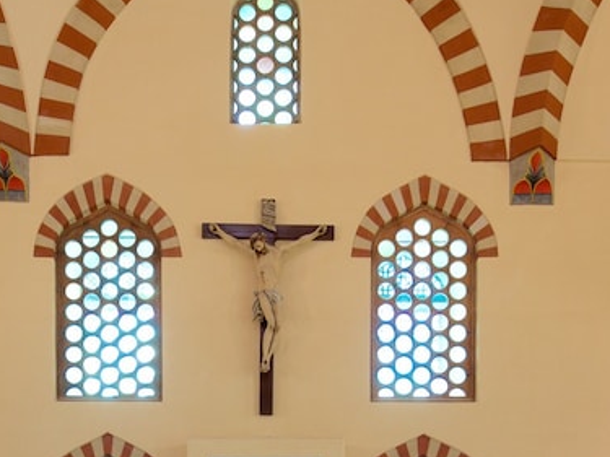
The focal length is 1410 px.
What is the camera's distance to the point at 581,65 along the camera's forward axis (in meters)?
17.1

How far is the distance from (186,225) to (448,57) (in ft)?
12.3

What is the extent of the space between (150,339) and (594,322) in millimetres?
5358

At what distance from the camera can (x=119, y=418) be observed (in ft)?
54.5

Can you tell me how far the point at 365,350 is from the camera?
665 inches

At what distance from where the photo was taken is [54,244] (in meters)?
16.8

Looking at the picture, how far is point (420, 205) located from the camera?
1716 centimetres

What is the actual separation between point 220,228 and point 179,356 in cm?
162

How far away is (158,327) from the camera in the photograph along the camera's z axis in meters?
17.0

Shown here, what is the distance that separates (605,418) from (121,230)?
6253mm

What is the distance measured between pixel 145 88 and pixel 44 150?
4.67 feet

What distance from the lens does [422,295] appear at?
677 inches

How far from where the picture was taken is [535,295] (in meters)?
17.0

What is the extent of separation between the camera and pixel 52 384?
16.6 metres

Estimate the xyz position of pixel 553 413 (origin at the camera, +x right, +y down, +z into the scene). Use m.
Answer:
(2.96, 2.21, 16.80)

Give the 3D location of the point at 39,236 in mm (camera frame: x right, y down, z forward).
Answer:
(-3179, 98, 16781)

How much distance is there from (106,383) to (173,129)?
10.4ft

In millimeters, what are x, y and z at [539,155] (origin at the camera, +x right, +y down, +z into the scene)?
(2803, -873, 16981)
